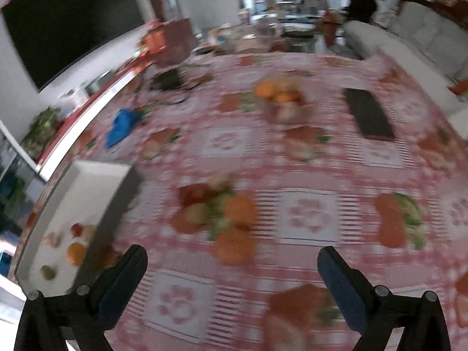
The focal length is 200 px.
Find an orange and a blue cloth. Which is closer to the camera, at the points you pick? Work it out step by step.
Orange: at (240, 208), depth: about 20.9 cm
Blue cloth: at (126, 119), depth: about 39.5 cm
Comparison: 20.9 < 39.5
Closer: orange
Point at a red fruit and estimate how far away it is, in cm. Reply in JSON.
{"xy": [77, 227], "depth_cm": 24.6}
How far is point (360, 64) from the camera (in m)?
0.436
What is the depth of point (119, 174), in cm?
31.1
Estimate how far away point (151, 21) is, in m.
2.083
